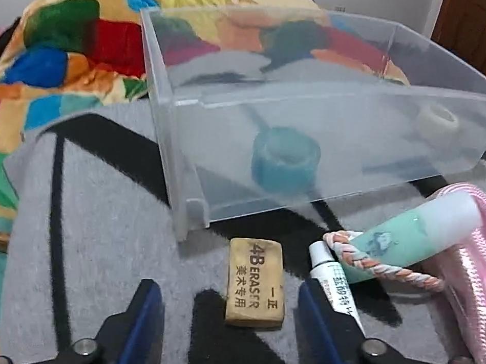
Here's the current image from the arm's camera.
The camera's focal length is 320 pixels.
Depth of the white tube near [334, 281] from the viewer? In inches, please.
roughly 4.9 inches
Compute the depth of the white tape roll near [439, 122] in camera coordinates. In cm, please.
roughly 14.8 centimetres
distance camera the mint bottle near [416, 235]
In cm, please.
roughly 11.9 centimetres
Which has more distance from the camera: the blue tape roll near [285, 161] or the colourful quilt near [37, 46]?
the colourful quilt
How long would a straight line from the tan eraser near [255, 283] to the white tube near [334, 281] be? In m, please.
roughly 0.033 metres
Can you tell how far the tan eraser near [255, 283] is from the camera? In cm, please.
roughly 12.8 centimetres
